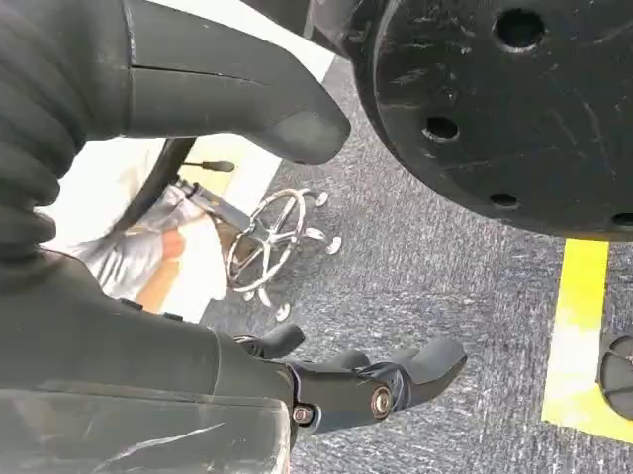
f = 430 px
**Question:** distance camera the point at 573,69
**Answer:** ~7.5 cm.

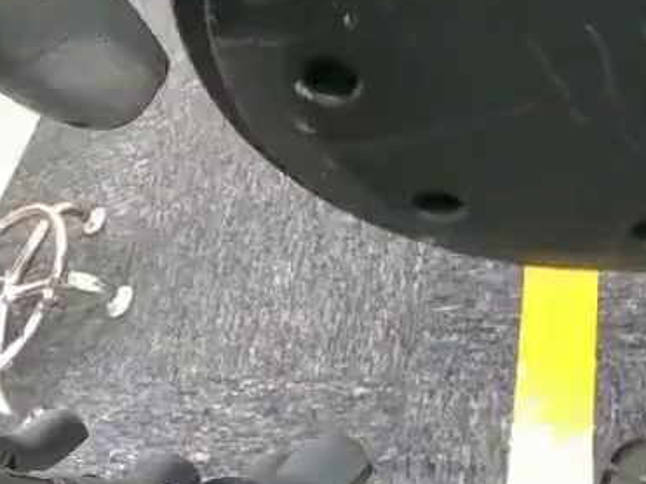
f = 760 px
**Question:** distance camera the point at 512,324
**Answer:** ~80.7 cm.

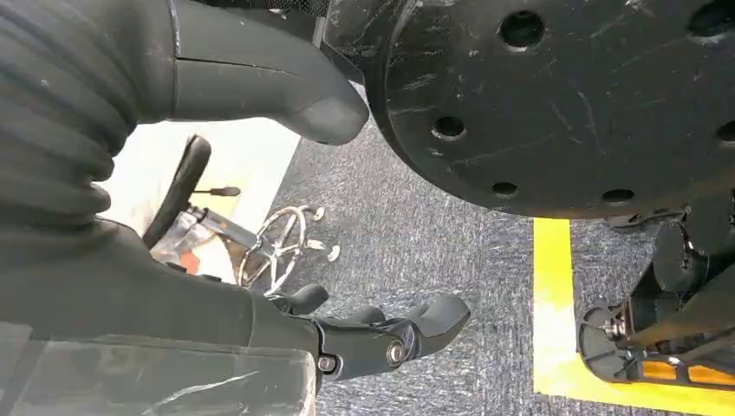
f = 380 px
**Question:** distance camera the point at 465,391
**Answer:** ~70.1 cm.

